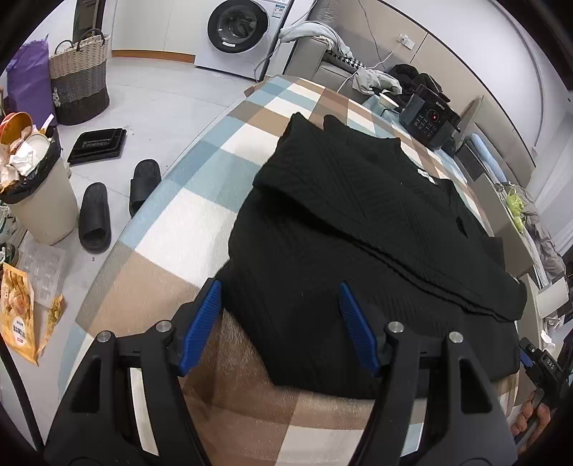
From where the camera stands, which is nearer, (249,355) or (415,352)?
(415,352)

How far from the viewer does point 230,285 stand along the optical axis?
0.12 m

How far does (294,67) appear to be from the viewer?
1.16 meters

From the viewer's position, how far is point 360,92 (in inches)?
45.36

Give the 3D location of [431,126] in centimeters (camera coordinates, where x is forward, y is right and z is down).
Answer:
(72.2, 66.6, -43.9)

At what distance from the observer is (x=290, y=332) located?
107 millimetres

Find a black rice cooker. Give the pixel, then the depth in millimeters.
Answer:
(428,120), 711 millimeters

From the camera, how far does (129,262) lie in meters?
0.12

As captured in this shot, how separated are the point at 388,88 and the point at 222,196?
144.5 centimetres

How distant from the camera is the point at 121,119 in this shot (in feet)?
2.66

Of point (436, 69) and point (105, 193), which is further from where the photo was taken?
point (436, 69)

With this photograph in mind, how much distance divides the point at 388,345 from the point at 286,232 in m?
0.09

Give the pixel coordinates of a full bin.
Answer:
(36, 200)

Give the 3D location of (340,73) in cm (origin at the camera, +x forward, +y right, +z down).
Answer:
(112.5, 40.0, -97.7)

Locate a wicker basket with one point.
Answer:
(79, 82)

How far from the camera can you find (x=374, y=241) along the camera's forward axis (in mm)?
151

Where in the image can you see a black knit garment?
[358,200]

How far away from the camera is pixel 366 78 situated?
3.483 ft

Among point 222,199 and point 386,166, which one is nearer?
point 222,199

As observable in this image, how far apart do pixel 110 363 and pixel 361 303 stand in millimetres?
102

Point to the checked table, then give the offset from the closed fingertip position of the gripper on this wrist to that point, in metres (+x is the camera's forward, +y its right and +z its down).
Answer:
(201,222), offset (0.019, -0.053, -0.038)

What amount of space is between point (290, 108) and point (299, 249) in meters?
0.26
